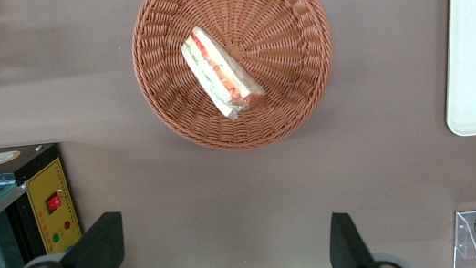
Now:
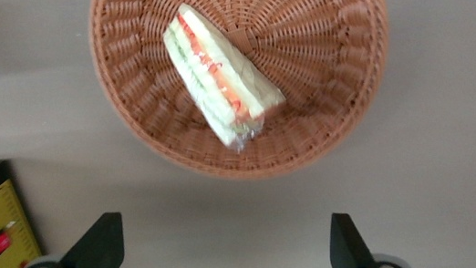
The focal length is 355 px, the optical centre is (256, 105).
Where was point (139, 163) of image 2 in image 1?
[158, 144]
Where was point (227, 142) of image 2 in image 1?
[225, 114]
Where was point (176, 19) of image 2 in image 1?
[190, 37]
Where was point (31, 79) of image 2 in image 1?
[82, 80]
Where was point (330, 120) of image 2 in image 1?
[297, 107]
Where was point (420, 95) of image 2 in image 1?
[362, 91]
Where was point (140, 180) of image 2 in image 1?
[158, 158]
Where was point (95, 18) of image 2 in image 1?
[137, 35]
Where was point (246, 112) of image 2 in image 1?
[238, 94]
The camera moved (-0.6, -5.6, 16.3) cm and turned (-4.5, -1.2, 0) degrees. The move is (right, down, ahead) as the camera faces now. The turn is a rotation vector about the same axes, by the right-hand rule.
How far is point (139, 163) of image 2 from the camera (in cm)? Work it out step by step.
Match in image 1: (158, 144)
Lens distortion: small
Without the rotation = (158, 144) rotated by (4.5, 1.2, 0) degrees = (166, 116)
Disparity in y = 116 - 163 = -47 px
Pixels from centre = 116 - 105 = 11 px
Depth = (focal length * move down - pixels from centre * move ahead) / disparity = (355 * (-5.6) - 11 * 16.3) / (-47) = (-1988 - 179.3) / (-47) = -2167.3 / (-47) = 46.1 cm
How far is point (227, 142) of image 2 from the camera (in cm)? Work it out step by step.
Match in image 1: (225, 114)
Lens distortion: small
Without the rotation = (225, 114) rotated by (4.5, 1.2, 0) degrees = (232, 86)
Disparity in y = 86 - 142 = -56 px
Pixels from centre = 86 - 105 = -19 px
Depth = (focal length * move down - pixels from centre * move ahead) / disparity = (355 * (-5.6) - (-19) * 16.3) / (-56) = (-1988 - (-309.7)) / (-56) = -1678.3 / (-56) = 30.0 cm
